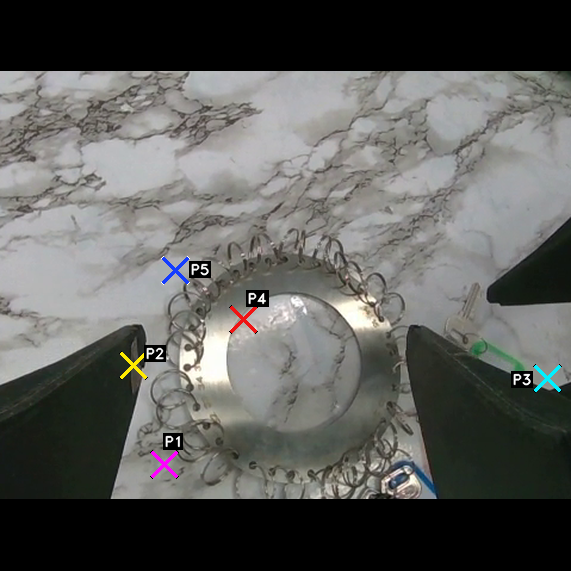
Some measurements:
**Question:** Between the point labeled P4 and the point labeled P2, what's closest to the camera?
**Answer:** the point labeled P2

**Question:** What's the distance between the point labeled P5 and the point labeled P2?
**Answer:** 14.9 cm

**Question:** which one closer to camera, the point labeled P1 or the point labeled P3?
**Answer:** the point labeled P1

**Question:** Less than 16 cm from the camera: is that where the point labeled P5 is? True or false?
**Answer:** false

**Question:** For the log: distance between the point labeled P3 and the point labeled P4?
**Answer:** 23.0 cm

